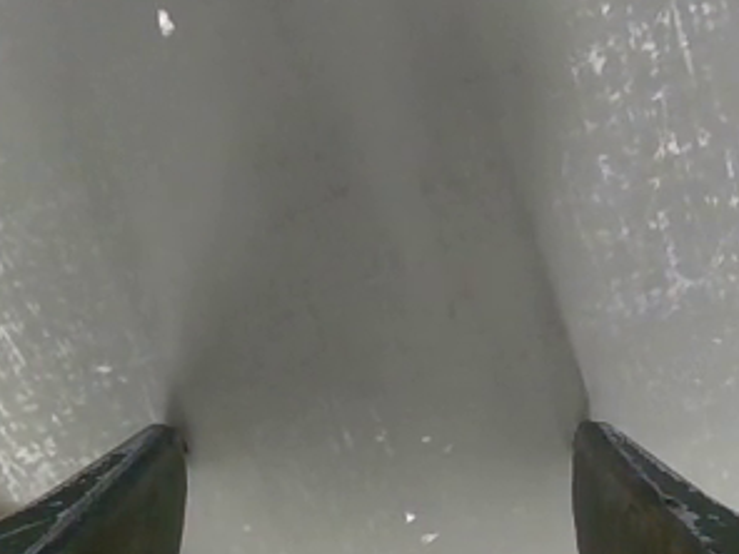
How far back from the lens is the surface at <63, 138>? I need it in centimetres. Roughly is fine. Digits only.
13
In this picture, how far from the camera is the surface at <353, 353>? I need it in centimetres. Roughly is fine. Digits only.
15
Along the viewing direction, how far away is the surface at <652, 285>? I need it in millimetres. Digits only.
141
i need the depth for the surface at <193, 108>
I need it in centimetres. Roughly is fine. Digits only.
13
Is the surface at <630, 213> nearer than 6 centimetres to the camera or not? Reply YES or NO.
NO
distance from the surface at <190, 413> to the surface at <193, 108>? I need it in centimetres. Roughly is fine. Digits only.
5
